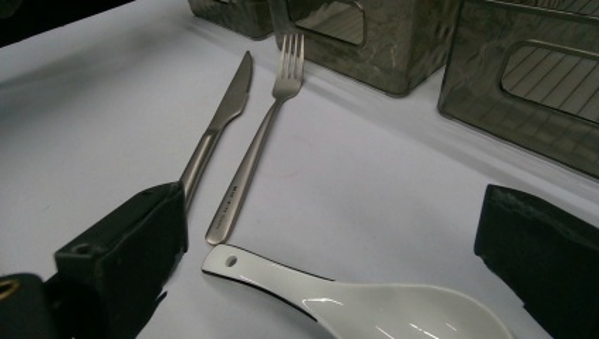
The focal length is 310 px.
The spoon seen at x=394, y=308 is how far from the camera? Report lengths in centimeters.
12.0 cm from the camera.

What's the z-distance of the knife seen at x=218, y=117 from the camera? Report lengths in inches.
I'd estimate 9.4 in.

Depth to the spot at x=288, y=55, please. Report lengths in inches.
Maybe 11.2 in.

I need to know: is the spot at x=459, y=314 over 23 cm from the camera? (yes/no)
No

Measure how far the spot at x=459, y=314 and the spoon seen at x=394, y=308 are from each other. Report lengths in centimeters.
Roughly 2.3 cm.

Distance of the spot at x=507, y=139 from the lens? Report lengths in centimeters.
18.4 cm.

